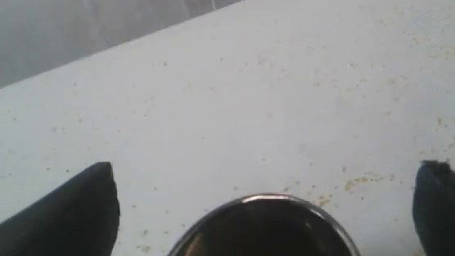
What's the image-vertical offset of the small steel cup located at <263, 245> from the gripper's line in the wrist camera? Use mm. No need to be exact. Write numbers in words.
down forty-five millimetres
